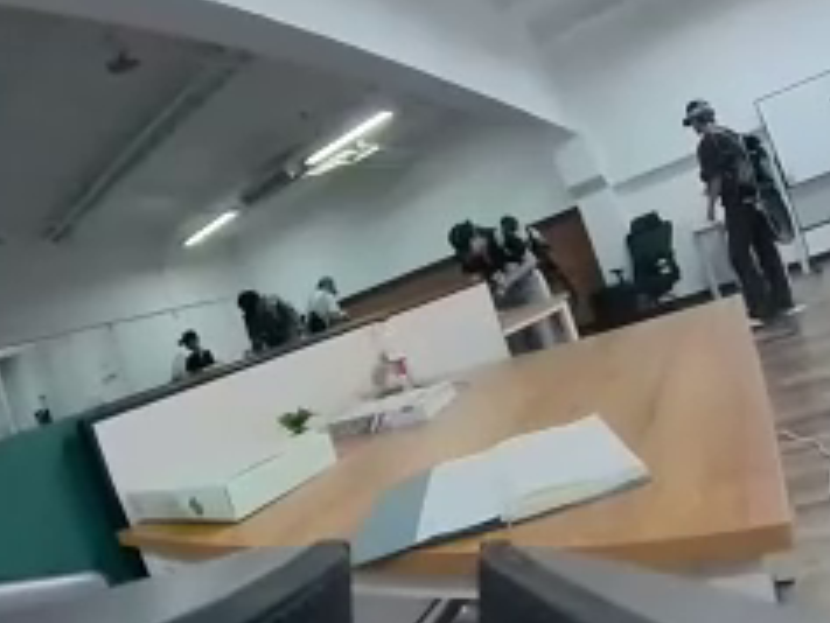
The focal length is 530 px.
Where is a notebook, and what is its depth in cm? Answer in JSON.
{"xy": [544, 470], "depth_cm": 53.2}
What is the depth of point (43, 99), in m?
3.398
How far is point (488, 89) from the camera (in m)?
3.516
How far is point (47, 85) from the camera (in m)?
3.263
